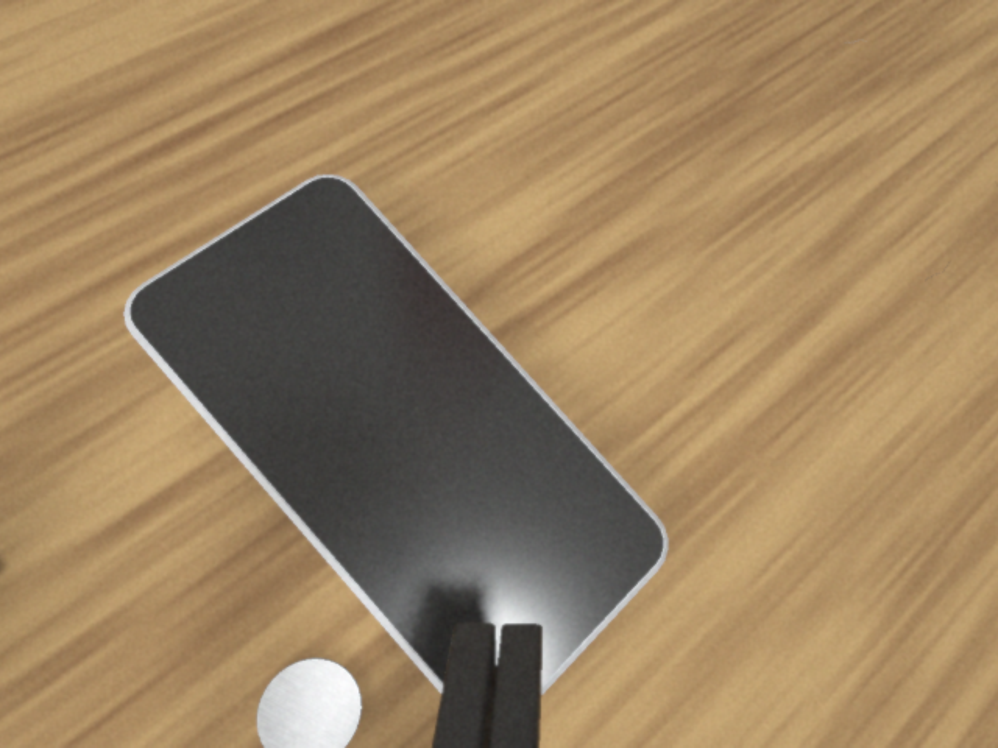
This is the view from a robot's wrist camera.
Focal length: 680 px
[request] Find the depth of the coin.
[reply] It's roughly 16.9 cm from the lens.
[request] What move in the plane perpendicular to the gripper's axis makes the tool tip face the coin head-on?
[reply] 5.1 cm to the left and 4.3 cm down, roughly.
[request] To get the tool pointing straight at the phone, which way do I go and by how much?
[reply] I'd say 3.3 cm to the left and 1.0 cm up.
[request] Pixel [456, 243]: lateral and vertical shift needed to align the TCP?
[reply] Needs 2.2 cm to the left and 4.8 cm up to point at pixel [456, 243].
[request] How far forward must the end effector still travel before its fingertips draw level with the phone?
[reply] 6.5 cm forward.
